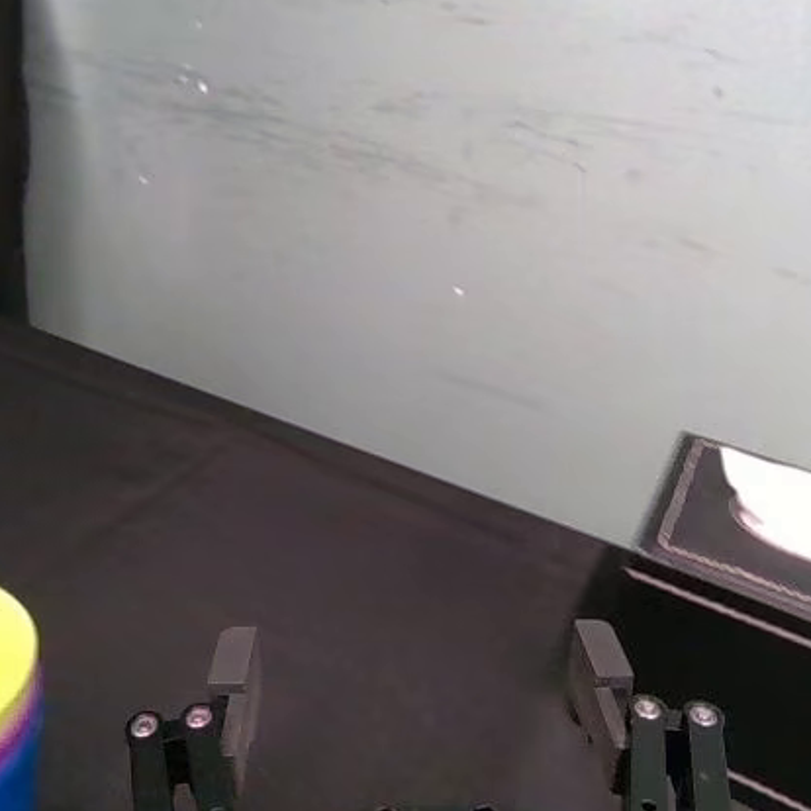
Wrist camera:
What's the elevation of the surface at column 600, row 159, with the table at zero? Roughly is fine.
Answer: Measured up from the table, the surface at column 600, row 159 is at 185 millimeters.
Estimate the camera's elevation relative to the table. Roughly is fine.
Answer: The camera is 263 millimeters above the table.
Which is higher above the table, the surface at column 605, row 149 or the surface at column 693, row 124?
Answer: Of the surface at column 605, row 149 and the surface at column 693, row 124, the surface at column 693, row 124 is higher.
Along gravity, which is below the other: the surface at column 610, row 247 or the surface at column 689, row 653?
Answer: The one that's lower is the surface at column 689, row 653.
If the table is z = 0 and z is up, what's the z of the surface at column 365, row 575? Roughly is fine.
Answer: Measured up from the table, the surface at column 365, row 575 is at 0 millimeters.
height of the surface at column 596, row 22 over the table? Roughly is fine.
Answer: The surface at column 596, row 22 is 284 millimeters above the table.
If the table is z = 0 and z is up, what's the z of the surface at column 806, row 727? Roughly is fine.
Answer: The surface at column 806, row 727 is 51 millimeters above the table.
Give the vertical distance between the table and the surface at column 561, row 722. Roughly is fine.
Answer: Measured up from the table, the surface at column 561, row 722 is at 0 millimeters.
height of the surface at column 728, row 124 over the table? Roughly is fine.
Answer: The surface at column 728, row 124 is 227 millimeters above the table.
